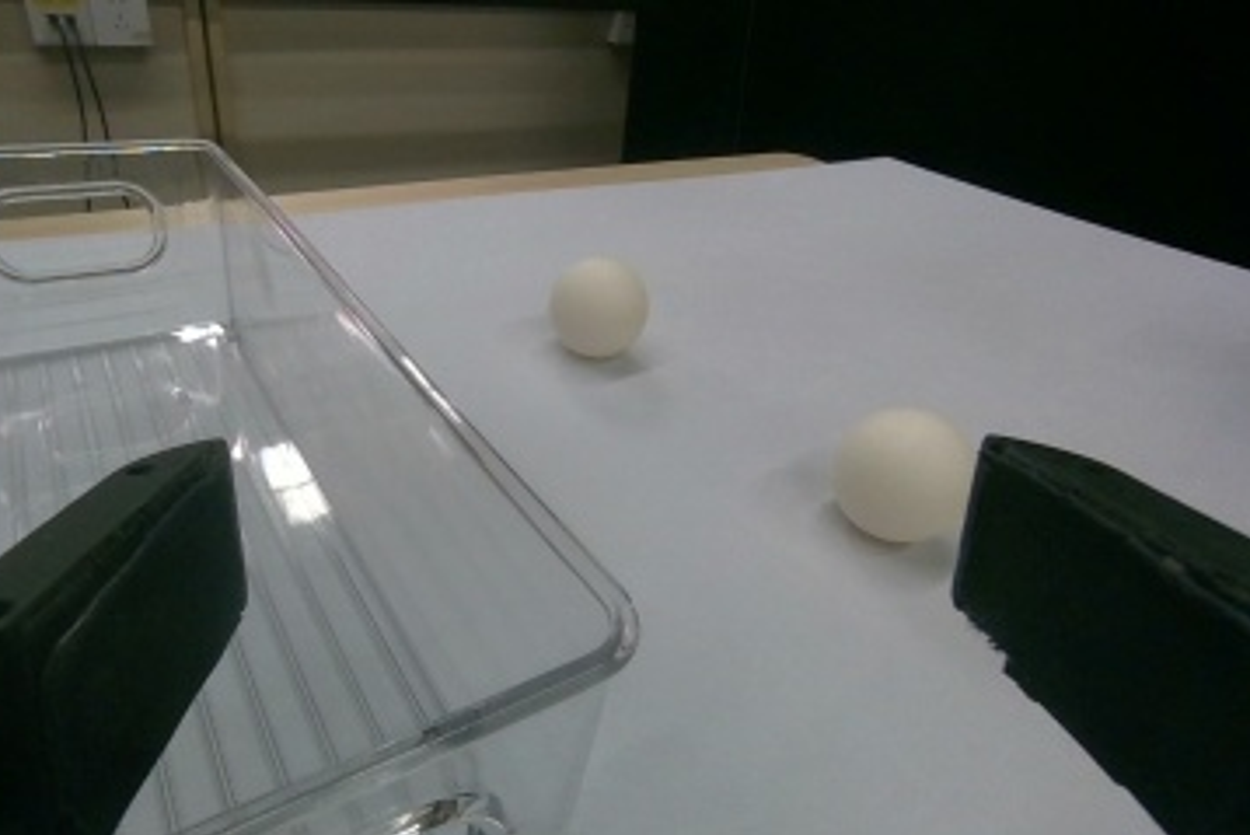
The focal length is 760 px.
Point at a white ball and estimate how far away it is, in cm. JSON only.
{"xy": [598, 295], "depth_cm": 28.8}
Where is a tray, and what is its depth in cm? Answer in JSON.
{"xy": [82, 312], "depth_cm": 28.1}
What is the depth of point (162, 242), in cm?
27.3
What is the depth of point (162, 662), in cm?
7.1
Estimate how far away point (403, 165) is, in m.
1.588
